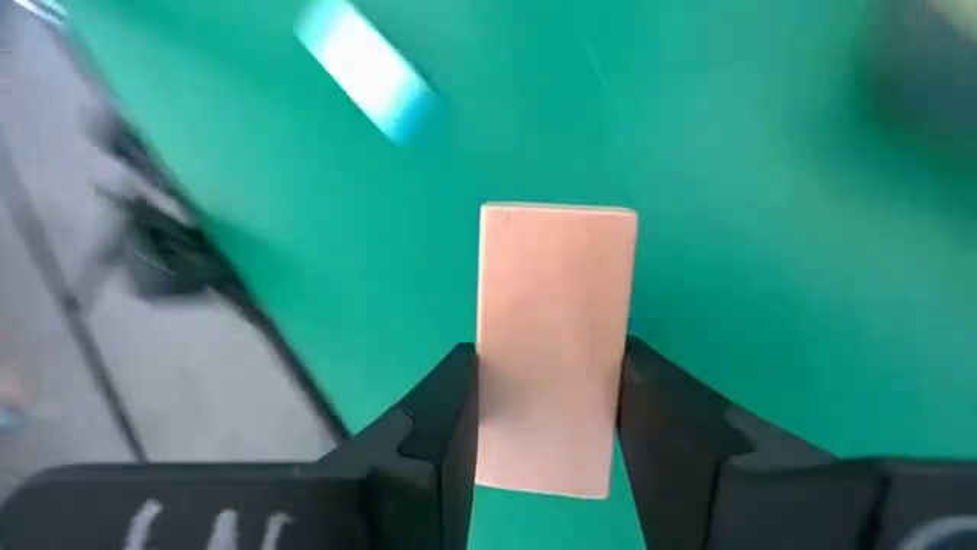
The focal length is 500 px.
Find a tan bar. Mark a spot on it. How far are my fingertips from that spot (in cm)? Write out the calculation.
Where the fingertips would meet: at (538, 362), depth ≈ 10.9 cm
Tan bar: at (554, 249), depth ≈ 9.3 cm
Ahead = object depth − fingertip depth = 9.3 − 10.9 = -1.6 cm
Right of the fingertips ≈ 0.2 cm
Down from the fingertips ≈ -2.4 cm
Distance = √(ahead² + right² + down²) = √((-1.6)² + 0.2² + (-2.4)²) = 2.9 cm
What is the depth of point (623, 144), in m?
0.188
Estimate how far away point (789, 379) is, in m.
0.164
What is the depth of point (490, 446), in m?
0.102
